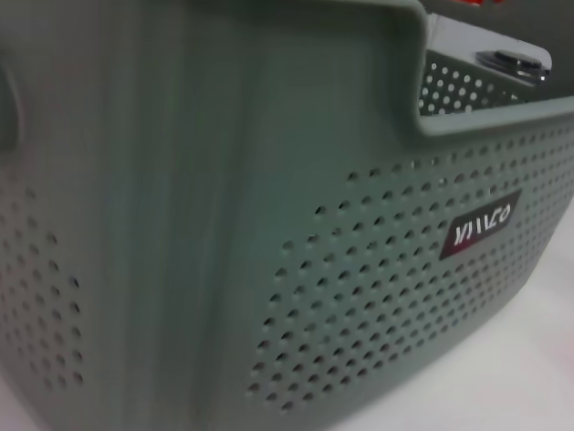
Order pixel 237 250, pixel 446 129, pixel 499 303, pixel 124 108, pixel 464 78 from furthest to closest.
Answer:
pixel 464 78 > pixel 499 303 > pixel 446 129 > pixel 237 250 > pixel 124 108

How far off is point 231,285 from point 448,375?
0.652ft

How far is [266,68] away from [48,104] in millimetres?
60

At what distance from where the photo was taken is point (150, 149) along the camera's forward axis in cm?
13.2

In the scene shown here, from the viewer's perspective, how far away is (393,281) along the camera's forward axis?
0.725 ft

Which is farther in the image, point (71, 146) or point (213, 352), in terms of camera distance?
point (213, 352)

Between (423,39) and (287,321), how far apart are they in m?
0.098

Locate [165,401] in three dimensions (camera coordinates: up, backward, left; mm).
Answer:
(-58, -174, 38)

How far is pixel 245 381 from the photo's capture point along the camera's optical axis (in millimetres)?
189

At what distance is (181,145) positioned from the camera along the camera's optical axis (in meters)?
0.130

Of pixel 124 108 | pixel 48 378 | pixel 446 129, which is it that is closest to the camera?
pixel 124 108

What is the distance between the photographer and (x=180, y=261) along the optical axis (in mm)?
147

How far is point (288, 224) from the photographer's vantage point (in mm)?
161

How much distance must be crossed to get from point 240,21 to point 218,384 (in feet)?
0.378

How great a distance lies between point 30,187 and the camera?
16.5 centimetres

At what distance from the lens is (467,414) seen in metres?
0.290

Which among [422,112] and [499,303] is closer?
[499,303]

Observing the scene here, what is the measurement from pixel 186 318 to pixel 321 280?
51 mm

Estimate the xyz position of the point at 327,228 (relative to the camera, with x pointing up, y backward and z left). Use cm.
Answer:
(-0.4, -17.4, -1.3)

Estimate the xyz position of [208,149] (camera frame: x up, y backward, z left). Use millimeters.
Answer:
(16, -132, 19)

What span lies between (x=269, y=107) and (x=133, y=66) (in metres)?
0.032

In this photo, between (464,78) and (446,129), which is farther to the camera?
(464,78)

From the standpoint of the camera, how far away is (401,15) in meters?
0.137
